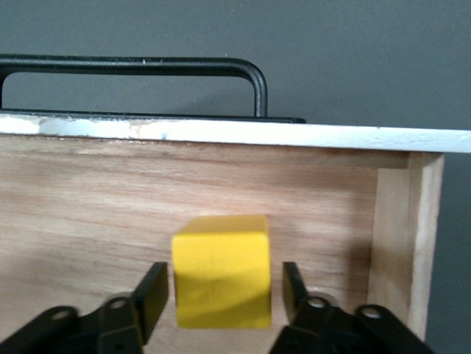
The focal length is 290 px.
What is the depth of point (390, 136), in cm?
10.9
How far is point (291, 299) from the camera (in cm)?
12.6
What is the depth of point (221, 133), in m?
0.115
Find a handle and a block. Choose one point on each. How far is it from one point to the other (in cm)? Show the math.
Handle: pixel (96, 66), depth ≈ 15.5 cm
Block: pixel (219, 252), depth ≈ 14.1 cm
Gap across the image ≈ 12.0 cm
Depth gap = 15.5 - 14.1 = 1.4 cm
Straight-line distance = √(gap across the image² + depth gap²) = √(12.0² + 1.4²) = 12.1 cm
